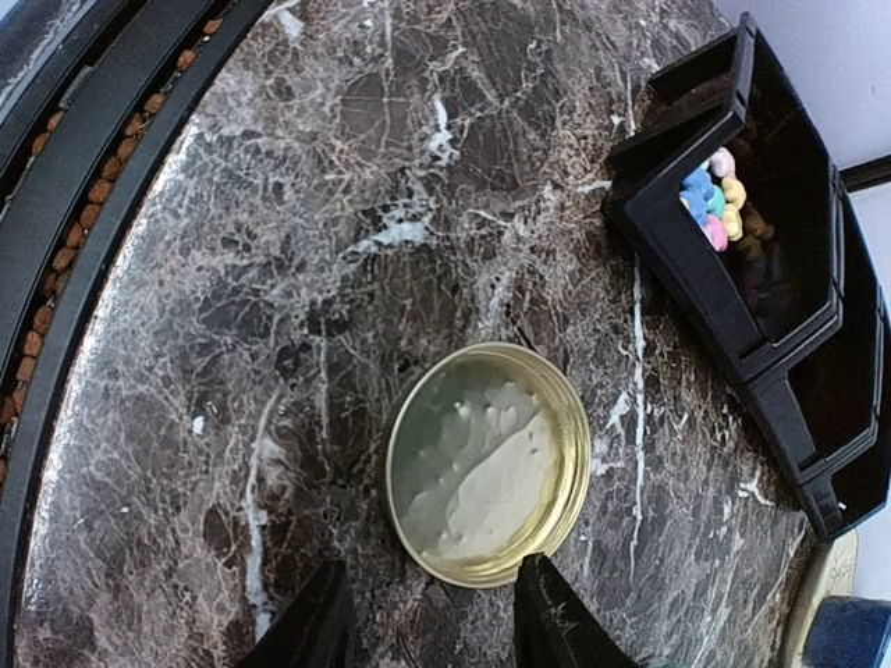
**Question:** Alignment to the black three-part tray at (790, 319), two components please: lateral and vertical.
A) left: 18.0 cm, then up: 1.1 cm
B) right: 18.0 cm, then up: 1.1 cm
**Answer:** B)

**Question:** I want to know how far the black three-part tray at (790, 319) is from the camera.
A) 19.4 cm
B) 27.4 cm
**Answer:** A)

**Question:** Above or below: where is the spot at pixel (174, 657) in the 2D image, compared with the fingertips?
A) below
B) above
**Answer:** A)

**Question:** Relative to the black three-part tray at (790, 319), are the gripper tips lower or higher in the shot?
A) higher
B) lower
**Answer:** B)

